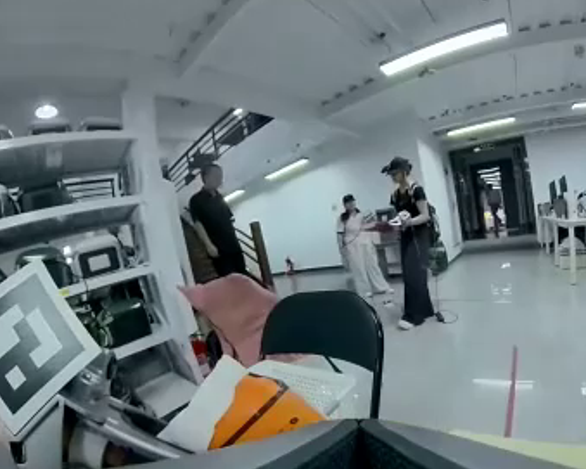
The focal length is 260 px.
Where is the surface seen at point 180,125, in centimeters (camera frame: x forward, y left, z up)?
(658.5, 284.0, 273.7)

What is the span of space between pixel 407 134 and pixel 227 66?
288.6 centimetres

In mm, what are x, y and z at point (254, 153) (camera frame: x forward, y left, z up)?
(5331, 770, 1599)

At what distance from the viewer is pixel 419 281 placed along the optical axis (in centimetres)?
219.9

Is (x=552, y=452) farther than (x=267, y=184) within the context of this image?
No

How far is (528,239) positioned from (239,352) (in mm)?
5879

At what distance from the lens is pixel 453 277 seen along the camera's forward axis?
11.080 feet

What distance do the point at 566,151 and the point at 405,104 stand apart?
3.466 meters

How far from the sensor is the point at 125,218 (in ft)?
6.390

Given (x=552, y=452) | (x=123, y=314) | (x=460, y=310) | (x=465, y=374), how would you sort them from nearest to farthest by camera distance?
(x=552, y=452), (x=465, y=374), (x=123, y=314), (x=460, y=310)

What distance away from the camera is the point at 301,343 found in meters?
0.715

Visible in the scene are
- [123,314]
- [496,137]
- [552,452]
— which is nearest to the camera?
[552,452]

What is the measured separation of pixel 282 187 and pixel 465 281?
4.147 metres

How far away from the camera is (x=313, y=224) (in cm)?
541.6

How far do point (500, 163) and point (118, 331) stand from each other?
652.9 cm

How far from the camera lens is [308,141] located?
502.2 cm

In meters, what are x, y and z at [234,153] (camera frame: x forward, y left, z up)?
(5.325, 1.173, 1.599)

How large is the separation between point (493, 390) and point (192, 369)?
183.1cm

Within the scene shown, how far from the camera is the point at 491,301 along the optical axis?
6.871ft

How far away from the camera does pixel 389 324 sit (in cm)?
231.6

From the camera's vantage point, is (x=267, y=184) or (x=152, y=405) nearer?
(x=152, y=405)

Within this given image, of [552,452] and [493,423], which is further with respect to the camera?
[493,423]

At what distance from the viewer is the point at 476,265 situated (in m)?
3.810
